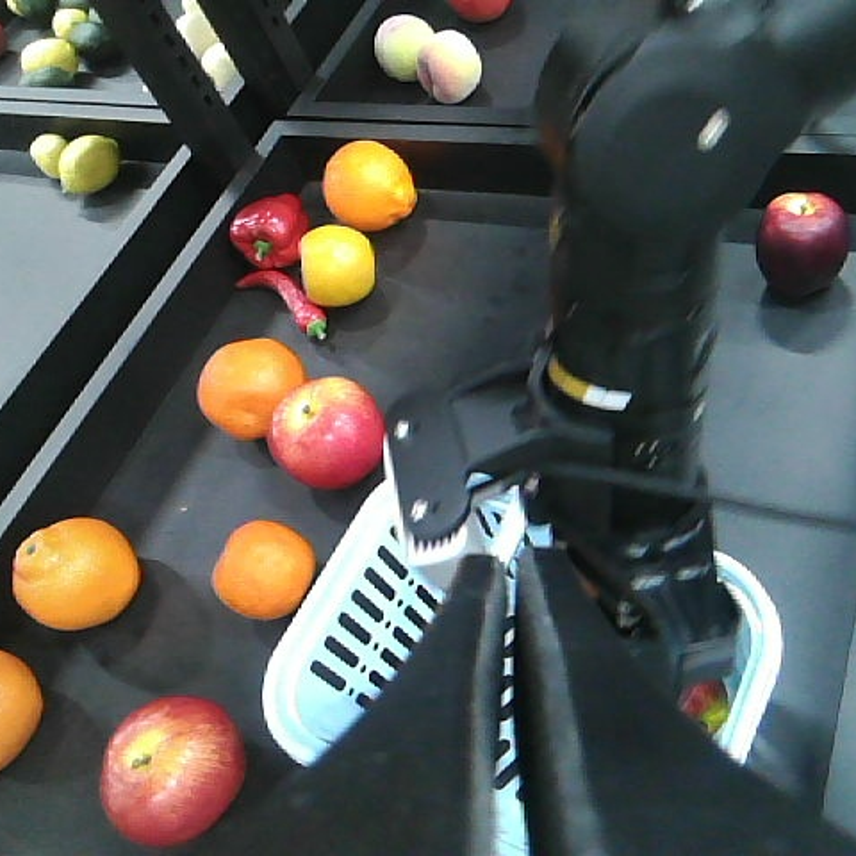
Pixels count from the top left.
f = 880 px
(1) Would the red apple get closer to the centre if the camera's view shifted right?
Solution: no
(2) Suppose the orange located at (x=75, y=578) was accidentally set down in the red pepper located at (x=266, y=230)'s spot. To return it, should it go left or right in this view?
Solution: left
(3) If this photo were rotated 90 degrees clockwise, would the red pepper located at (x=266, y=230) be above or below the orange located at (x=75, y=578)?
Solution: below
